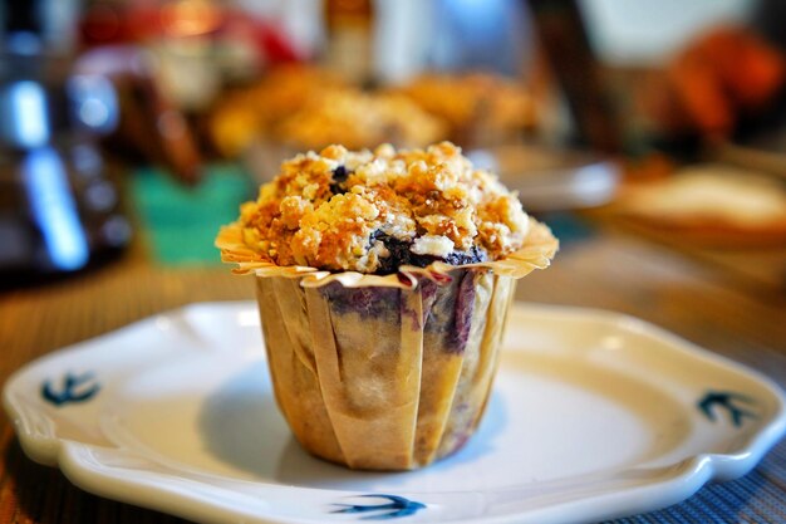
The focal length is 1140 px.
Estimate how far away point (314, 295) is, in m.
0.255
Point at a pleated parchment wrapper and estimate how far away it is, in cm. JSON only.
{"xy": [384, 349], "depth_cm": 25.9}
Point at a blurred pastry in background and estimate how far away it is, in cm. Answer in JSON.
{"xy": [359, 122], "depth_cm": 56.0}
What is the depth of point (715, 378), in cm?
30.2
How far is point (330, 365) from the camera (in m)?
0.262
